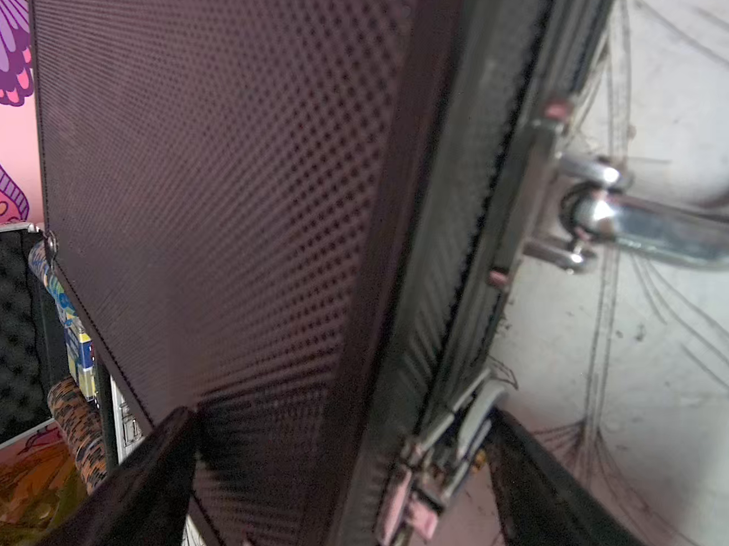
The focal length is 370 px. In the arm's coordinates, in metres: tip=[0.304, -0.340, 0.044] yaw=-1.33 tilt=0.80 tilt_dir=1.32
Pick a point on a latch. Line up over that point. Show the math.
Latch: pixel (466, 426)
Spot straight below the gripper: (344, 430)
Error right in the image ≈ 0.029 m
Error up in the image ≈ 0.010 m
Image right, in the arm's axes = (cos(yaw), sin(yaw)) = (cos(-1.33), sin(-1.33)) = (0.238, -0.971)
Image up, in the arm's axes = (-sin(yaw), cos(yaw)) = (0.971, 0.238)
Move = error right * image right + error up * image up = 0.029 * (0.238, -0.971) + 0.010 * (0.971, 0.238) = (0.017, -0.026) m
Goal = tip + move = (0.304, -0.340) + (0.017, -0.026) = (0.321, -0.366) m
Distance to move = sqrt(0.017^2 + (-0.026)^2) = 0.031 m
Lined up before the move (within 0.02 m)? 0.031 >= 0.02, so no
